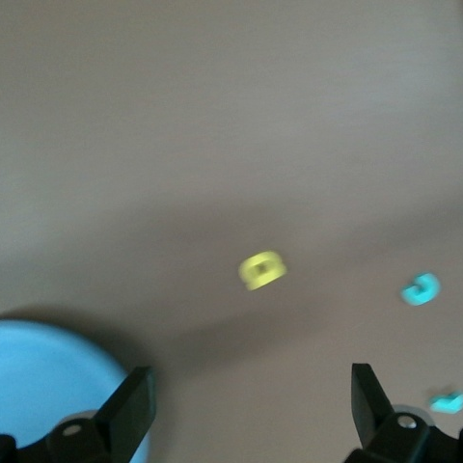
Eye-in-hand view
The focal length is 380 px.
- How far does the hand have to reach forward to get level with the blue plate at <34, 373>?
- Roughly 13.3 centimeters.
- In the left-right direction, how far is the blue plate at <34, 373> from the fingers?
- 18.9 centimeters left.
